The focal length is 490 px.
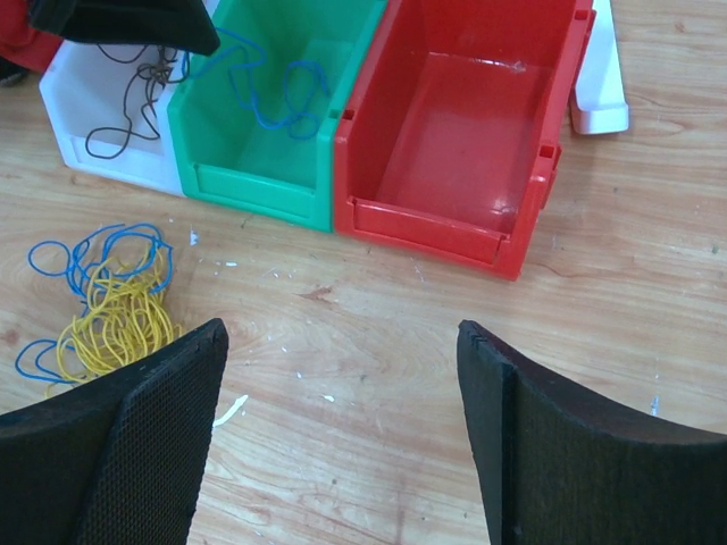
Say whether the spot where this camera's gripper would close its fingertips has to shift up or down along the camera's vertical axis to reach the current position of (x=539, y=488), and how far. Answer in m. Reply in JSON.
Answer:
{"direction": "down", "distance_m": 0.018}

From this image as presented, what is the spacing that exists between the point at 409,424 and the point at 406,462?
0.074 feet

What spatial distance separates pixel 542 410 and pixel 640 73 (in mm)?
343

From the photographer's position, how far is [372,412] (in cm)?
31.0

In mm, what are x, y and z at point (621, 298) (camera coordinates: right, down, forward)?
(157, 16, 296)

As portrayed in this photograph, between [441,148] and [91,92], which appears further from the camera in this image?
[91,92]

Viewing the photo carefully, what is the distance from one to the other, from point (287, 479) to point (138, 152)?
0.838 feet

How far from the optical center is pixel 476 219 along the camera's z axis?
33.0 cm

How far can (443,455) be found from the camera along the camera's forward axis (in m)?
0.293

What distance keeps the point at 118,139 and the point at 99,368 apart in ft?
0.640

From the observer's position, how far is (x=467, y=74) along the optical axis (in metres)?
0.364

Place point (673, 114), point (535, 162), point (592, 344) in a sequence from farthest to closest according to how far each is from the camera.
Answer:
point (673, 114) → point (592, 344) → point (535, 162)

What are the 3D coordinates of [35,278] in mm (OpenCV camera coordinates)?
(-275, 5, 405)

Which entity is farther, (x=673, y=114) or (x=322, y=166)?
(x=673, y=114)

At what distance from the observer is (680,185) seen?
308mm

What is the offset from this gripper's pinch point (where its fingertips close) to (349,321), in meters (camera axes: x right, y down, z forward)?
(-0.003, 0.015, 0.182)

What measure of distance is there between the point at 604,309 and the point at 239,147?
28.7 cm

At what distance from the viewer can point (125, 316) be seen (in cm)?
35.7

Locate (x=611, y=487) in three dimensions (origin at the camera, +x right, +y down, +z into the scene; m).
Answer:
(0.030, 0.026, 0.059)

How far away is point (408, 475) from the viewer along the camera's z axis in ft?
0.965

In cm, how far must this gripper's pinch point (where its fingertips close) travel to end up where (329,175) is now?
16.7

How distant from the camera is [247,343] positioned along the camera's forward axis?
0.343 meters

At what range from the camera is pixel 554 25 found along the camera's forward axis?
31.5 cm

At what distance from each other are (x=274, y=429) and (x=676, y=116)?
0.338 m

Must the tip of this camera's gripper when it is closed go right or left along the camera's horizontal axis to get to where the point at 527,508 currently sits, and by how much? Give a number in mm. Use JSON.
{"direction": "right", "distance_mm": 36}

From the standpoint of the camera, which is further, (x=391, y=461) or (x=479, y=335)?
(x=391, y=461)

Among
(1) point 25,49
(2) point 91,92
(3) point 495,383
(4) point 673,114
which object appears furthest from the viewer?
(1) point 25,49
